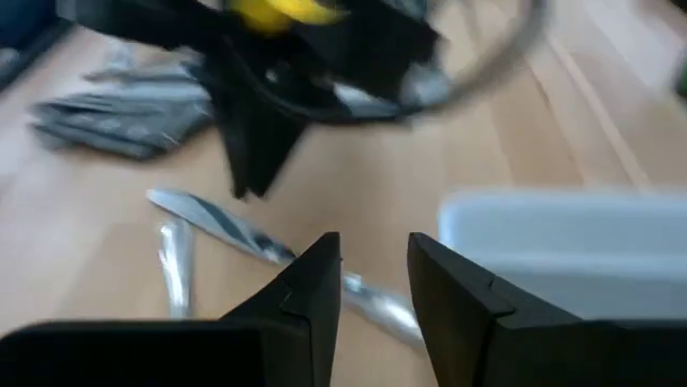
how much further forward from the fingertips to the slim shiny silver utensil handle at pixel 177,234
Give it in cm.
11.4 centimetres
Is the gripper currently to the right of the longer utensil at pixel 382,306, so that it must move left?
nope
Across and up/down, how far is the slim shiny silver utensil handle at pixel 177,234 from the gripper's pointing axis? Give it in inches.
left: 4.7 inches, then down: 2.0 inches
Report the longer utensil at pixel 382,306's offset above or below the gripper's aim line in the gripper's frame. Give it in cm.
down: 7.2 centimetres
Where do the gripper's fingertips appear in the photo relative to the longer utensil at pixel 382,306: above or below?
above
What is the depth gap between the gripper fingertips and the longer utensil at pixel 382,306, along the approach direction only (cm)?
6.8 centimetres
